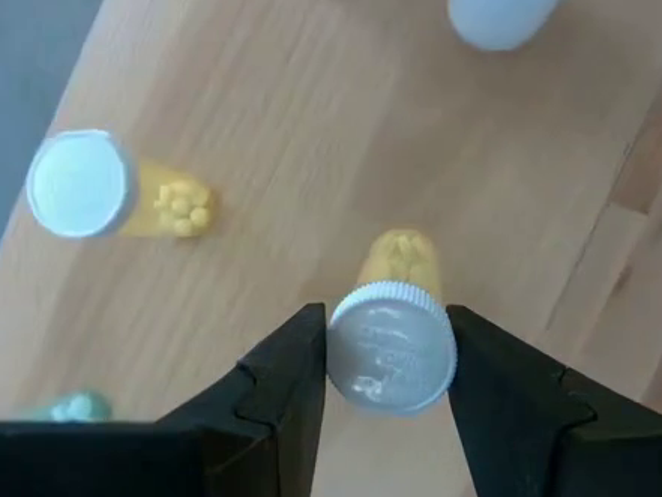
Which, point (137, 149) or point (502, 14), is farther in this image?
point (137, 149)

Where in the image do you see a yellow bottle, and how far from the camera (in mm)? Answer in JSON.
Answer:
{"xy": [394, 295], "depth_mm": 90}

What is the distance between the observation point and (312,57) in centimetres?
17.3

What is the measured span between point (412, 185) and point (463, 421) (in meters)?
0.095

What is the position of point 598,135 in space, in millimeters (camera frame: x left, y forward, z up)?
(-90, 159, 38)

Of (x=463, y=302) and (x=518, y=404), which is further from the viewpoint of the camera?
(x=463, y=302)

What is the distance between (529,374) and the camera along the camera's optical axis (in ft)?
0.234

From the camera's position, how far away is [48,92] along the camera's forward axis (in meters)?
1.134

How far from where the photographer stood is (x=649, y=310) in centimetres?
29.0

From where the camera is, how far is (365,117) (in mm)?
171

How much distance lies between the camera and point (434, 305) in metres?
0.092

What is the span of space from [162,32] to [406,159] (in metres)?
0.103

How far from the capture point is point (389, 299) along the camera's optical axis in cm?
9.0

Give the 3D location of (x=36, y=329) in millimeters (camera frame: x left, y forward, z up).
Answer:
(113, 190, -31)

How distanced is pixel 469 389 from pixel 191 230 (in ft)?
0.397

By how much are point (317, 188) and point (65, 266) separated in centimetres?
10.1

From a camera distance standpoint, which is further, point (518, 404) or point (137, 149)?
point (137, 149)

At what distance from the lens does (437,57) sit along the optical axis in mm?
167
